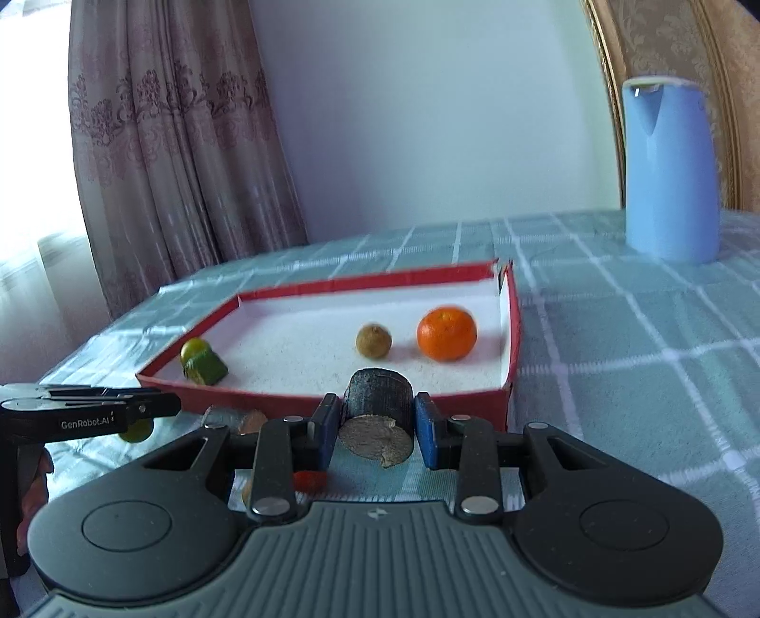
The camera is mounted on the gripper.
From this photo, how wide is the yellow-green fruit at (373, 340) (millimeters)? Something like 28 millimeters.
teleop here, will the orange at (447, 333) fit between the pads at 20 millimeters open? no
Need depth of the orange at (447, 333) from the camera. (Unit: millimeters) Approximately 244 millimeters.
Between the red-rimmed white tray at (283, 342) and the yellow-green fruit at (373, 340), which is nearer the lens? The yellow-green fruit is nearer.
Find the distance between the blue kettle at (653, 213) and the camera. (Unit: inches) It's about 13 inches away.
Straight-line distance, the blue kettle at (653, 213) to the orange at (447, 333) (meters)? Best guess: 0.33 meters.
